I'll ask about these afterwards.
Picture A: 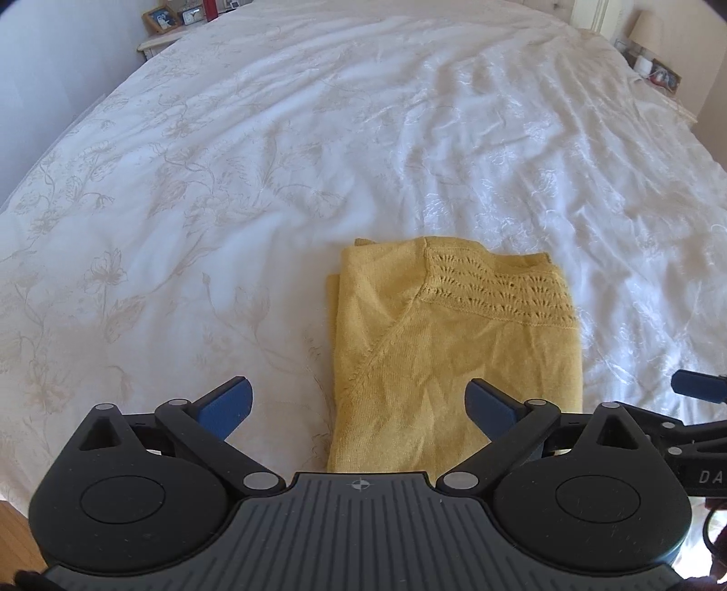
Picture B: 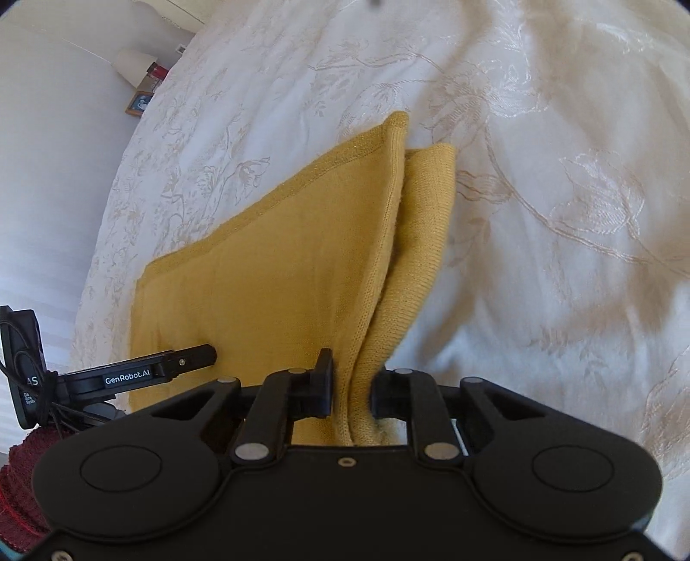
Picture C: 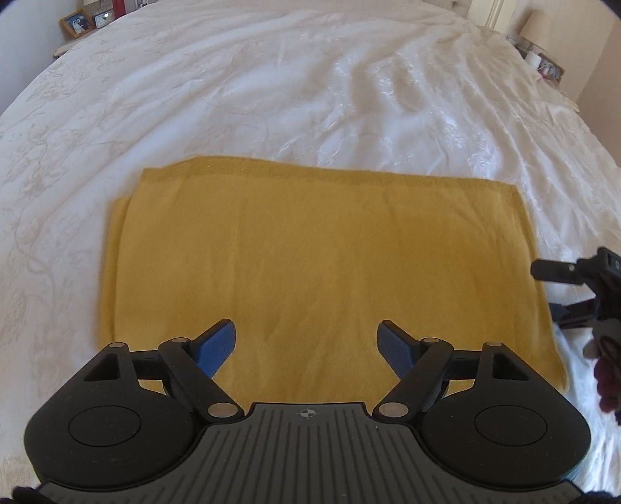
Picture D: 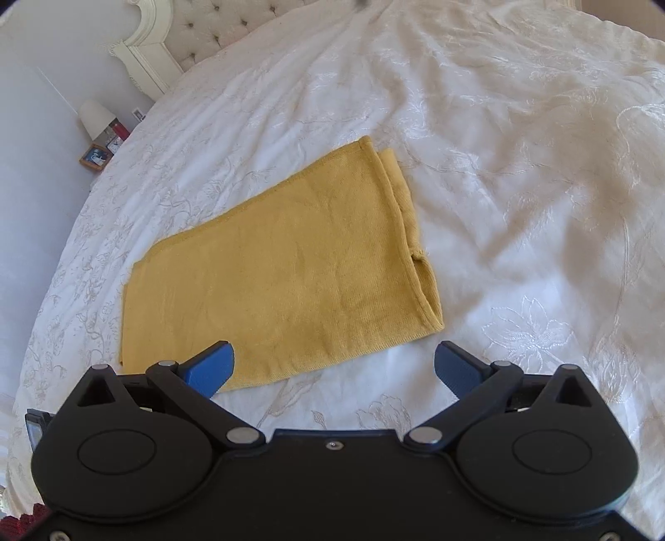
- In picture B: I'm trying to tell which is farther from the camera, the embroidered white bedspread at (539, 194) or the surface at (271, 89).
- The surface at (271, 89) is further.
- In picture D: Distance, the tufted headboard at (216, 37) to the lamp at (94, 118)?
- approx 0.881 metres
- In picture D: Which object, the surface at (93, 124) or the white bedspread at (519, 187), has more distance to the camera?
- I'd go with the surface at (93, 124).
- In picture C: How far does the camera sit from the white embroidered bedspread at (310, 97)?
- It's roughly 0.342 metres from the lens.
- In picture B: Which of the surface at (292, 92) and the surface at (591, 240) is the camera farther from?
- The surface at (292, 92) sits farther back.
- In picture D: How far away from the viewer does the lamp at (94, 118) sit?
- About 1.249 metres.
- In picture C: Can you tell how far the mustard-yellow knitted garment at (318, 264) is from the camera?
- 0.222 metres or so.
